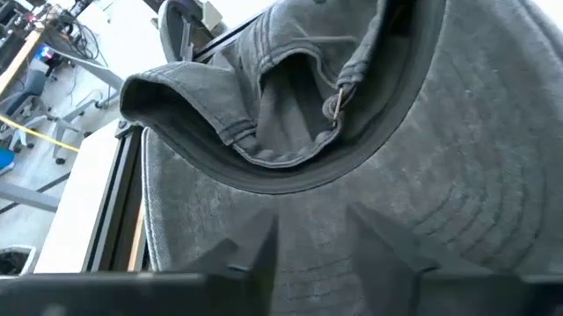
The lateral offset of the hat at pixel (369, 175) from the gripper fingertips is 2.3 cm right.
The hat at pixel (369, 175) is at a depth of 10.9 cm.
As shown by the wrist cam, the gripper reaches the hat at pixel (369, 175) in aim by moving up.
